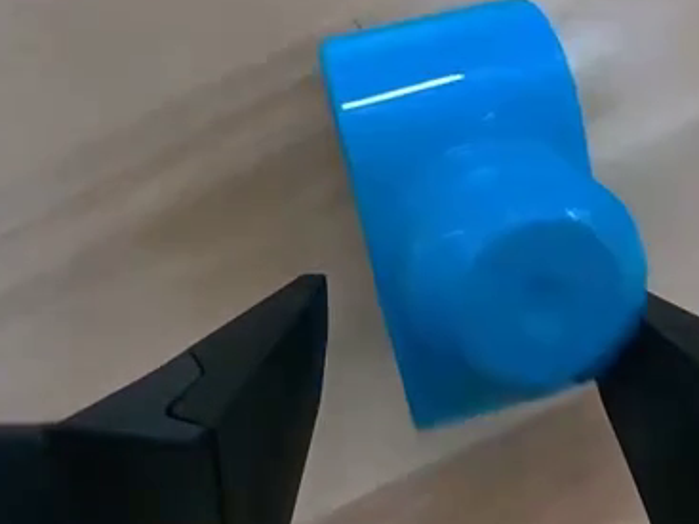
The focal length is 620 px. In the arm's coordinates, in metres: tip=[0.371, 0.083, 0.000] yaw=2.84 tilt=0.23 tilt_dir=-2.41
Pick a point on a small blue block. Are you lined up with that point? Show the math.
Small blue block: at (461, 174)
Where the gripper would land: (465, 305)
Error right in the image ≈ -0.006 m
Error up in the image ≈ 0.026 m
Image right, in the arm's axes = (cos(yaw), sin(yaw)) = (cos(2.84), sin(2.84)) = (-0.955, 0.297)
Image up, in the arm's axes = (-sin(yaw), cos(yaw)) = (-0.297, -0.955)
Move = error right · image right + error up · image up = -0.006 · (-0.955, 0.297) + 0.026 · (-0.297, -0.955) = (-0.002, -0.027) m
Goal = tip + move = (0.371, 0.083) + (-0.002, -0.027) = (0.369, 0.056) m
Distance to move = √((-0.002)² + (-0.027)²) = 0.027 m
Lined up (within 0.02 m)? 0.027 ≥ 0.02, so no
